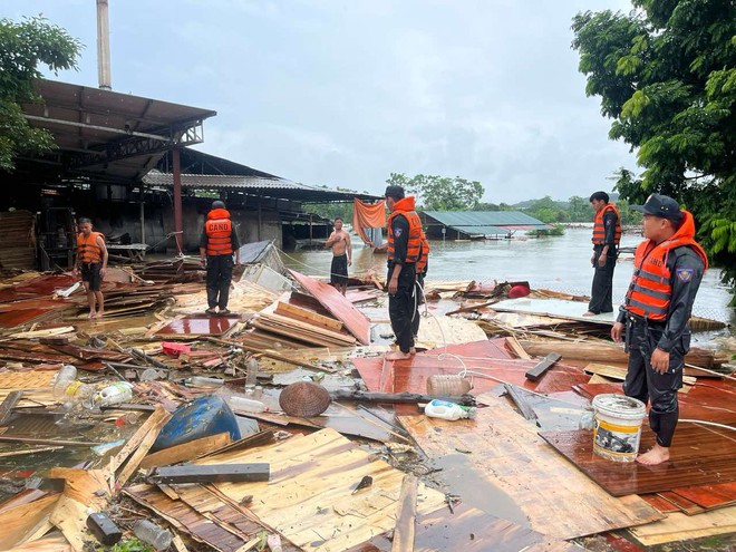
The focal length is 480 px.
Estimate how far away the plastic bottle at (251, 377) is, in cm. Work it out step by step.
Opposite edges: (253, 357), (250, 392)
True size ≈ 38.5 cm
Size in pixels = √((253 - 250)² + (392 - 357)²) = 35 px
Depth = focal length × true size / size in pixels = 480 × 38.5 / 35 = 528.0 cm
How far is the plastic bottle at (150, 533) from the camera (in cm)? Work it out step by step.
Opposite edges: (133, 526), (170, 545)
True size ≈ 22.0 cm
Size in pixels = √((170 - 133)² + (545 - 526)²) = 42 px
Depth = focal length × true size / size in pixels = 480 × 22.0 / 42 = 251.4 cm
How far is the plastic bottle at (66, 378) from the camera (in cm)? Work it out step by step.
Opposite edges: (73, 365), (55, 395)
True size ≈ 36.6 cm
Size in pixels = √((73 - 55)² + (395 - 365)²) = 35 px
Depth = focal length × true size / size in pixels = 480 × 36.6 / 35 = 501.9 cm
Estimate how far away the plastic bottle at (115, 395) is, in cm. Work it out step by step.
Opposite edges: (93, 398), (132, 389)
True size ≈ 38.0 cm
Size in pixels = √((132 - 93)² + (398 - 389)²) = 40 px
Depth = focal length × true size / size in pixels = 480 × 38.0 / 40 = 456.0 cm
